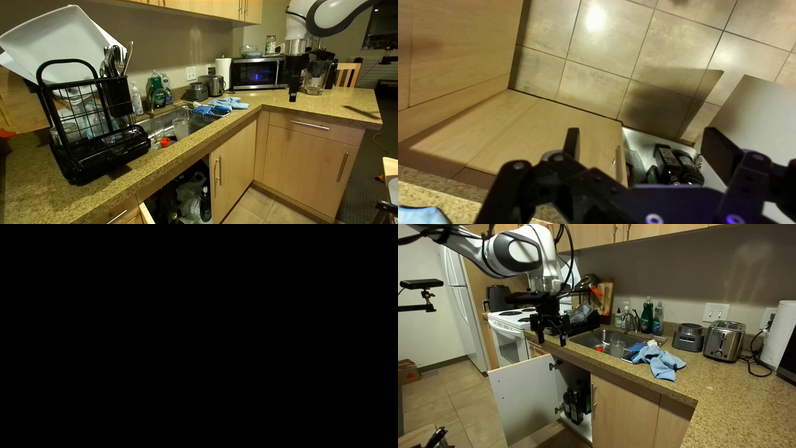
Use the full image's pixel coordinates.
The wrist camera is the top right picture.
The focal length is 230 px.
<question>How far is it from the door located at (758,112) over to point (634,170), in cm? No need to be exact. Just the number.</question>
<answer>59</answer>
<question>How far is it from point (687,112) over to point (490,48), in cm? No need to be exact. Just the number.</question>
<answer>100</answer>
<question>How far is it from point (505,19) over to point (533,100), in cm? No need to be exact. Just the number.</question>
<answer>36</answer>
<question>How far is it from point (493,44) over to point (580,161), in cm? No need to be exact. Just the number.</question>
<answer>55</answer>
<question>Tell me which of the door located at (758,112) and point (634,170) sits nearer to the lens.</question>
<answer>door located at (758,112)</answer>
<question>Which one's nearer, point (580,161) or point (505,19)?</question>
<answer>point (580,161)</answer>
